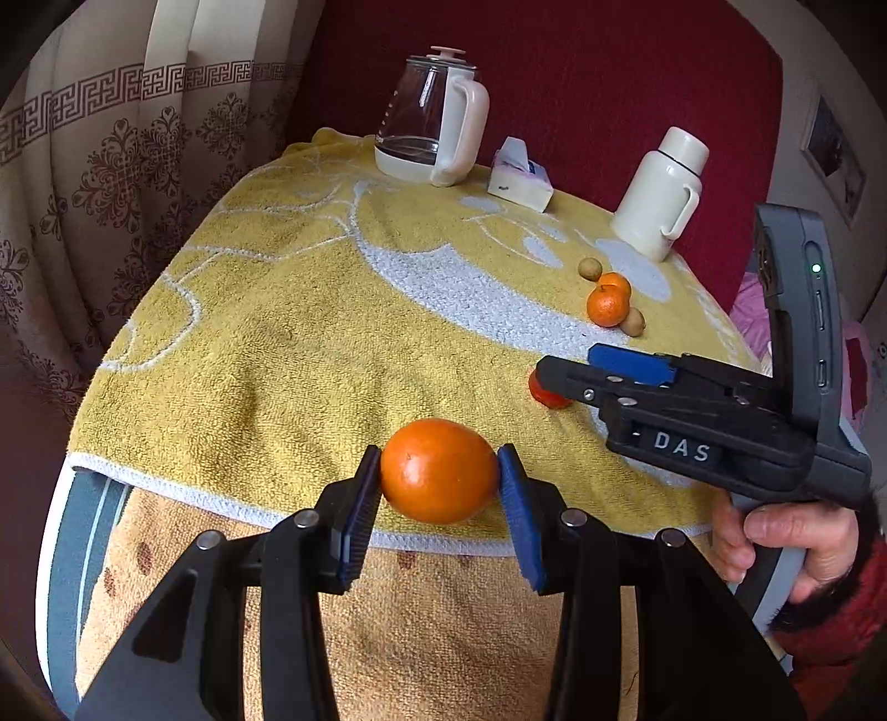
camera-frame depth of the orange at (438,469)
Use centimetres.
10.0 centimetres
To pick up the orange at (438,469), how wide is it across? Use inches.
1.5 inches
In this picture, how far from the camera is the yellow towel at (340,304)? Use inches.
8.8 inches
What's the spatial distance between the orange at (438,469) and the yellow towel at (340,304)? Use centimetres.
15.8 centimetres
